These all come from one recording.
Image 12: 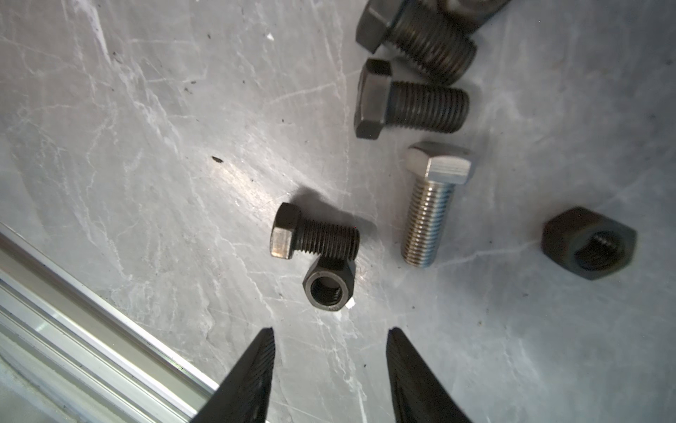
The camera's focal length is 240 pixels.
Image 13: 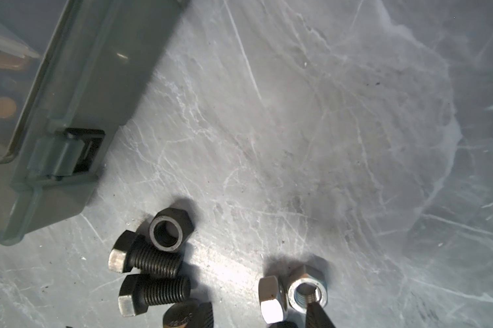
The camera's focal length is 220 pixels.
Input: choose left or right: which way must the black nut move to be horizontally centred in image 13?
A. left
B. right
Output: B
